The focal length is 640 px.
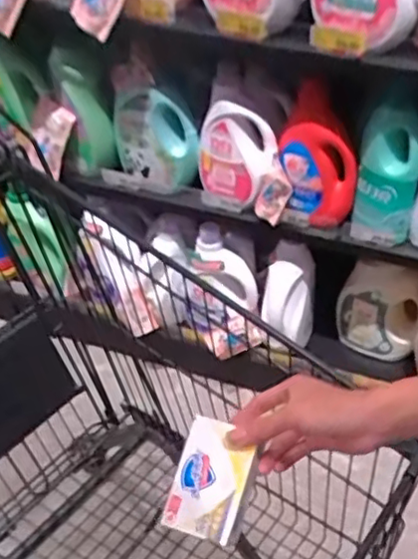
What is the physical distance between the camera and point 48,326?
41.41 inches

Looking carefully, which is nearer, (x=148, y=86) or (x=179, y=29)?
(x=179, y=29)

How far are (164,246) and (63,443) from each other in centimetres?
75.1

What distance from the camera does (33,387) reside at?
3.432ft

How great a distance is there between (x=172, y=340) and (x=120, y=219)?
0.373 metres

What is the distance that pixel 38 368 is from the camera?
3.449ft

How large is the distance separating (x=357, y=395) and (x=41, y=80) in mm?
1232

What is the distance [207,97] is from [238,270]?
419 mm

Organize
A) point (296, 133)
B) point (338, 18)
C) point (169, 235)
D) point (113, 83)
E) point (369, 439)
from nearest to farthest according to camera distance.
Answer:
1. point (369, 439)
2. point (338, 18)
3. point (296, 133)
4. point (113, 83)
5. point (169, 235)

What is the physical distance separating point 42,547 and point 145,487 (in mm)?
186

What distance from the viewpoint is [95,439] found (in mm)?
1161

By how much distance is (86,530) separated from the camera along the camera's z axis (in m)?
1.033

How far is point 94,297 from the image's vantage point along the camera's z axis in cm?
197.9

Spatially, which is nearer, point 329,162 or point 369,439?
point 369,439

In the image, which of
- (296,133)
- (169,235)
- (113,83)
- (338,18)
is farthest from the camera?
(169,235)

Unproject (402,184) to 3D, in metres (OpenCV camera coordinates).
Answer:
(0.406, -0.196, 1.346)

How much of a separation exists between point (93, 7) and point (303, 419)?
0.935 m

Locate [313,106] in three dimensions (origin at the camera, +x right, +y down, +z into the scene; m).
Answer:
(0.219, -0.356, 1.374)

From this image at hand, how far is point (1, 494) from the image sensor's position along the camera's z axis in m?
1.037

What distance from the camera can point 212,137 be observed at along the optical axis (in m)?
1.504

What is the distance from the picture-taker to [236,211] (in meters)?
1.601

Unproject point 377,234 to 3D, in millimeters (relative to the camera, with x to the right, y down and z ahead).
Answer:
(378, -99, 1432)

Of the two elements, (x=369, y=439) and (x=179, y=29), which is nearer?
(x=369, y=439)
